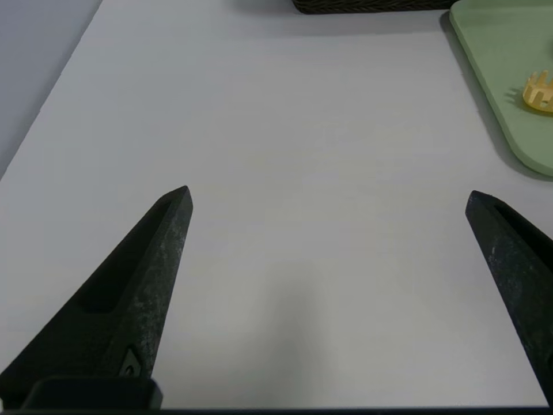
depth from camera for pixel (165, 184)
306 mm.
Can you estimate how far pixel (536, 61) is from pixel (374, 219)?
259 mm.
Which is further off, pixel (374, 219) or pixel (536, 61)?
Pixel (536, 61).
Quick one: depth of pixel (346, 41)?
404 mm.
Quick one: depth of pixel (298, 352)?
219 mm.
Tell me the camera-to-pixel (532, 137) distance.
296 mm.
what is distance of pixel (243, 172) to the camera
306 mm.
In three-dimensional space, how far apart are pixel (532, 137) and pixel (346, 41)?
214 mm.
